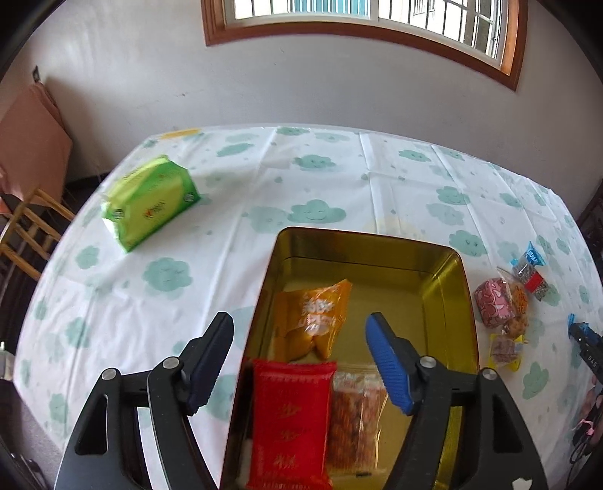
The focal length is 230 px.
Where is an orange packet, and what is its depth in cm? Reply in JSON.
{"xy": [308, 317], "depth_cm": 17.1}
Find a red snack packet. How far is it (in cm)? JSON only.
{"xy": [292, 395], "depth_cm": 14.1}
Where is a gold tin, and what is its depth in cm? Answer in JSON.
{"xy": [413, 281], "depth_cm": 22.6}
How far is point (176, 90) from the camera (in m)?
0.88
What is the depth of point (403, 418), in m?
0.15
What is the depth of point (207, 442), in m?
0.14
